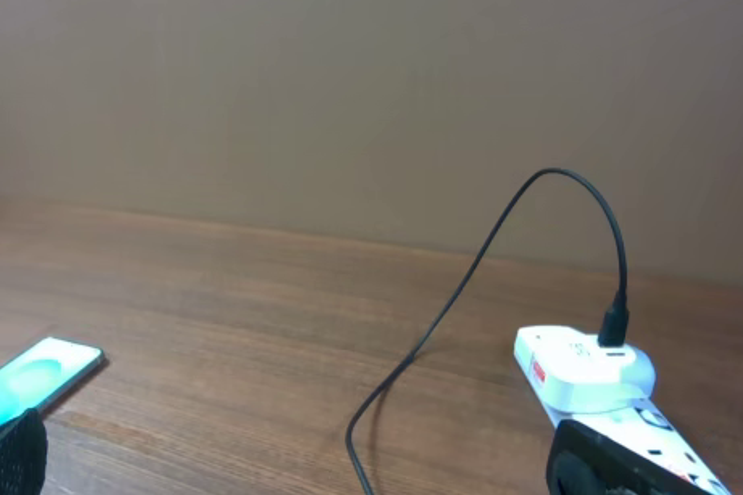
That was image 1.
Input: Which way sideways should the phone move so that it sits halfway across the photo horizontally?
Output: right
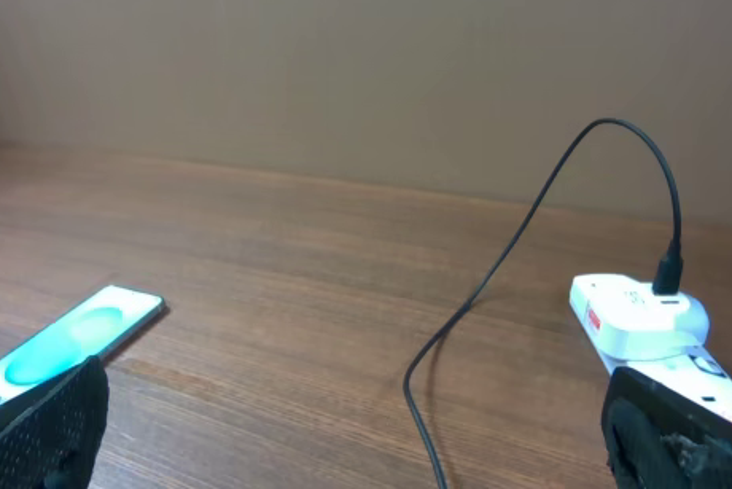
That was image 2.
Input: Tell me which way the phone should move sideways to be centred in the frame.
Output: right
